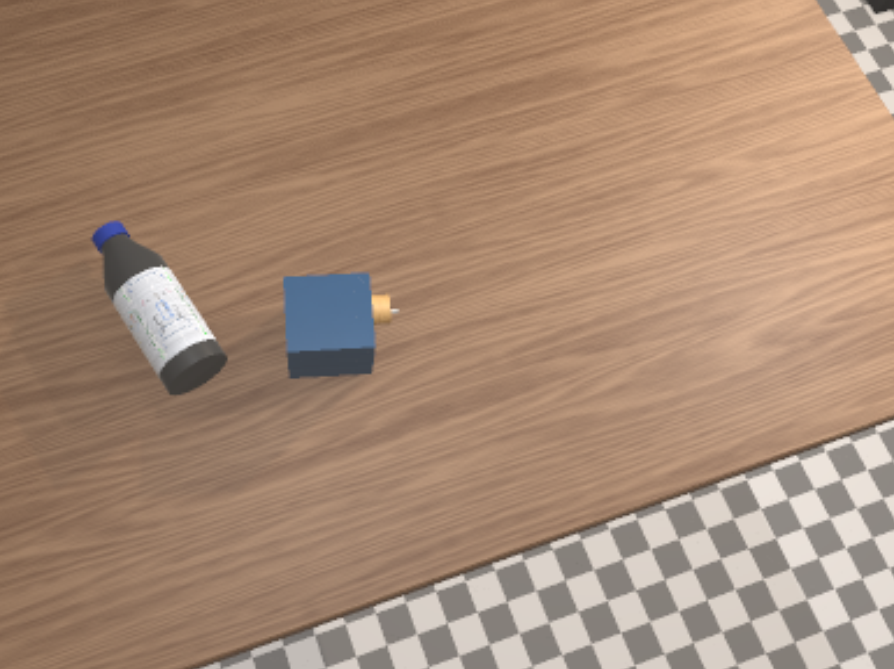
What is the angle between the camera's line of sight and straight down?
22 degrees
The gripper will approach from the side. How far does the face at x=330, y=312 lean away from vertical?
90 degrees
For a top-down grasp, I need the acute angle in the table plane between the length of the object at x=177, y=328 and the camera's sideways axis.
54 degrees
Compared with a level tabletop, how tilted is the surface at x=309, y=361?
89 degrees
